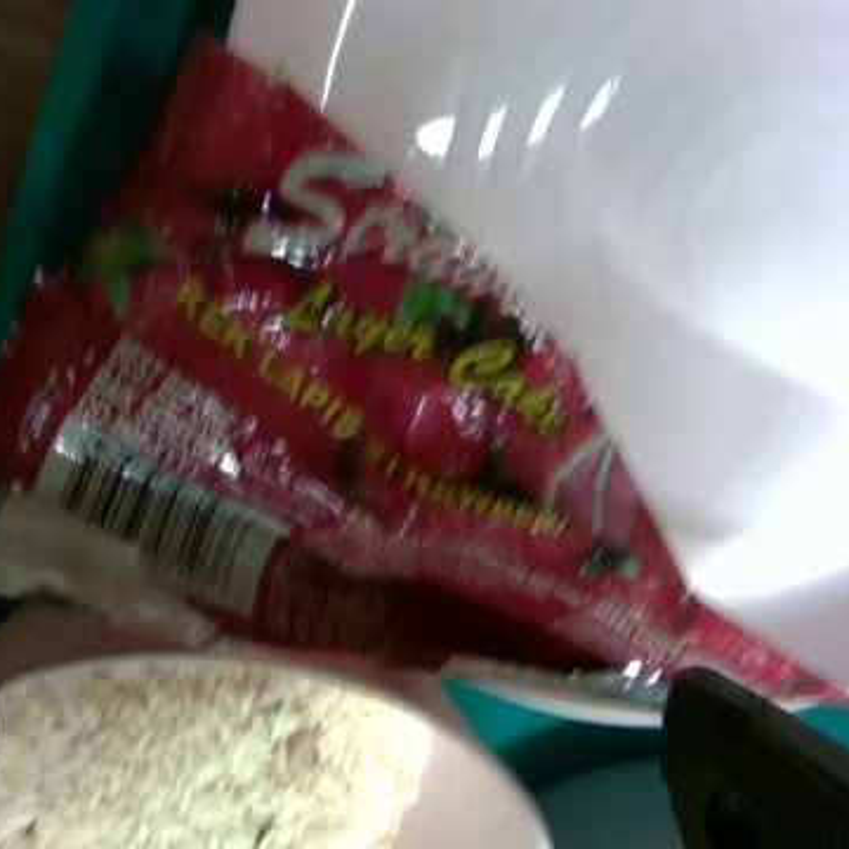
To touch the rice, the robot must shift its gripper 3 cm left, 5 cm down and 3 cm forward.
